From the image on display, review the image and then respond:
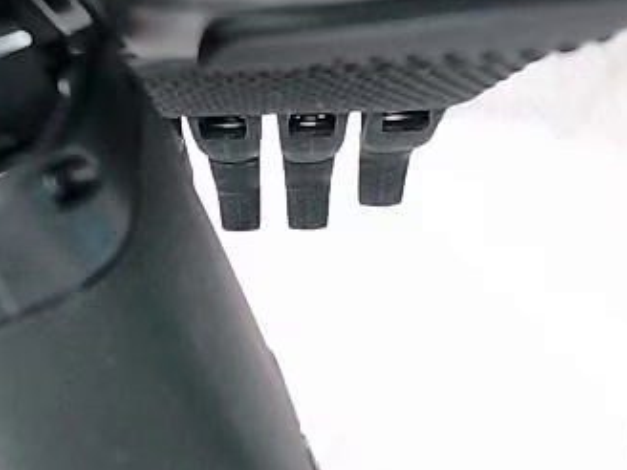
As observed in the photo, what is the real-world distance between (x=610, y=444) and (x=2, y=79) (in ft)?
1.933

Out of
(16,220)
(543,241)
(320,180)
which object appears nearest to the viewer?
(16,220)

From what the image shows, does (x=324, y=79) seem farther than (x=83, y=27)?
Yes

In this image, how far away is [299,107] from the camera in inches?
3.85

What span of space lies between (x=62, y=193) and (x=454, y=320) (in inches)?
22.97

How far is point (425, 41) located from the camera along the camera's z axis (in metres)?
0.072

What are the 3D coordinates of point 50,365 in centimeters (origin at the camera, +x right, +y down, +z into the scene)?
(-2.7, 1.3, 5.7)

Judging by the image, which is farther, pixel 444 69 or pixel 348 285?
pixel 348 285

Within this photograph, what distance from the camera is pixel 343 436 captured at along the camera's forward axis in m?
0.640

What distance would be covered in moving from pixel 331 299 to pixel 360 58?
0.609 m

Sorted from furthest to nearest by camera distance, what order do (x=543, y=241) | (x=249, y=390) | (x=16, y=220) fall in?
(x=543, y=241) → (x=249, y=390) → (x=16, y=220)

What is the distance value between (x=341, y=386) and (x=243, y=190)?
0.528 meters

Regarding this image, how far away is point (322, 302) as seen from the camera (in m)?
0.683

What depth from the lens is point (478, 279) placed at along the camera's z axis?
602 mm

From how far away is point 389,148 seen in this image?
0.148m

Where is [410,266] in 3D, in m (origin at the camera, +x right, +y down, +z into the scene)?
(0.101, 0.034, 0.638)

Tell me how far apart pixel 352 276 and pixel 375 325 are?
6.3 cm

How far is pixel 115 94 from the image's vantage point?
6.0cm

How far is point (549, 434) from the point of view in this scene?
0.551 meters

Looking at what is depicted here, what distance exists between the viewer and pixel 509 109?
0.614 metres

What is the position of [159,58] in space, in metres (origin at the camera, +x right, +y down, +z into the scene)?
(-0.019, -0.022, 0.071)

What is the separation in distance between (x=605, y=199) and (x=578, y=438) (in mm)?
214
